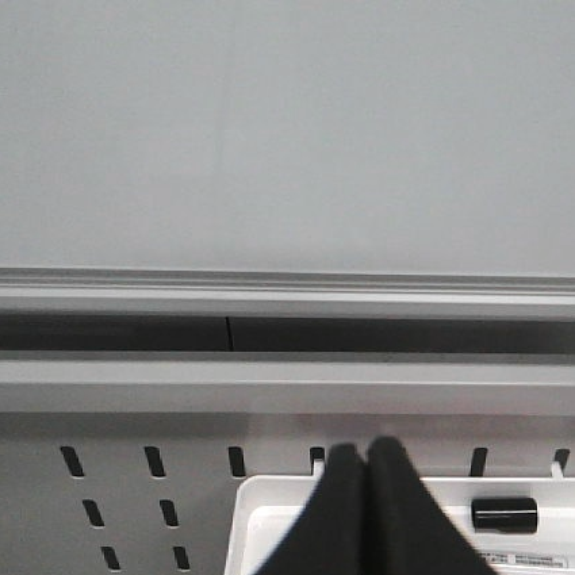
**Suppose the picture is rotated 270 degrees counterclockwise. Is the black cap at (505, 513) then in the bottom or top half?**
bottom

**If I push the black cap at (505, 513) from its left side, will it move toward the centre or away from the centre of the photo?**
away from the centre

